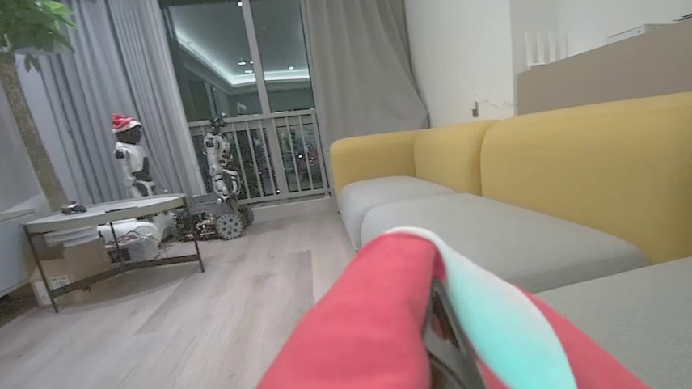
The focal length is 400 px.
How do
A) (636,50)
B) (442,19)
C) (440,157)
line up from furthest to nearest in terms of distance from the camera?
(442,19) → (440,157) → (636,50)

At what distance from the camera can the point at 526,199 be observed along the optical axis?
57.64 inches

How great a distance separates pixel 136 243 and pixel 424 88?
2.541 metres

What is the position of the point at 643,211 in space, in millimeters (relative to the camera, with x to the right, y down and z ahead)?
(721, 38, 881)

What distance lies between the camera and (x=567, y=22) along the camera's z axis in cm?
200.9

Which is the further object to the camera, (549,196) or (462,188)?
(462,188)

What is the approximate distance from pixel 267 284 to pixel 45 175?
1714mm

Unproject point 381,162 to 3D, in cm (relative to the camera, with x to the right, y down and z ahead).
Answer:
(27.1, -23.2, 304.5)

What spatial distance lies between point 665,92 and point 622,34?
0.410 meters

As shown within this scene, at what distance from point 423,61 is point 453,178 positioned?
170.1 cm

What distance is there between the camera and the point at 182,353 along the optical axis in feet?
4.949

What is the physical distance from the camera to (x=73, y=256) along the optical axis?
2298 millimetres

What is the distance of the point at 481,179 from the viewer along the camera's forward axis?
1958 millimetres

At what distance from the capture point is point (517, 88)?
2.038 meters

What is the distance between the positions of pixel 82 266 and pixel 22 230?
330 mm

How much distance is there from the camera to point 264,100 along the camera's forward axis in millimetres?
4154

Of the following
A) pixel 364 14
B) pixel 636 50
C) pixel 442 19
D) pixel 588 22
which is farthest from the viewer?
pixel 364 14

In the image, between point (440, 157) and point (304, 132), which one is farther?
point (304, 132)

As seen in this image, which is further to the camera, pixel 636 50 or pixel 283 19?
pixel 283 19

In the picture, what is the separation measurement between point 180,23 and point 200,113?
2.762ft

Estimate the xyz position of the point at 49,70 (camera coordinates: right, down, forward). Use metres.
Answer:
(-2.253, -0.942, 3.494)

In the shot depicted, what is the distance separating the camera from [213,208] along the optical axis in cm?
341.4

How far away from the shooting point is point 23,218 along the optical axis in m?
2.346
